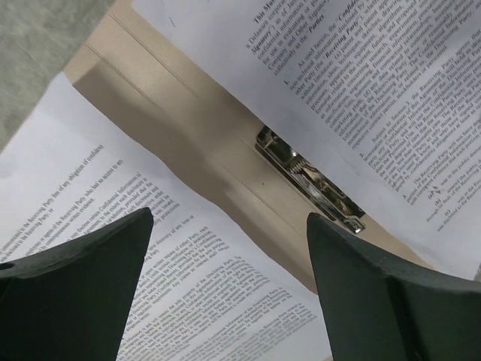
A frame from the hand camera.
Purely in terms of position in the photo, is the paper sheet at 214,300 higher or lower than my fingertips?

Lower.

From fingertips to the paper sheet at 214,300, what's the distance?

Approx. 4.4 inches.

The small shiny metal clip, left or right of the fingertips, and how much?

Right by 1.9 inches.

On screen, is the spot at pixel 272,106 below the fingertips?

No.

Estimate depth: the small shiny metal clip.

Approx. 7.7 inches.

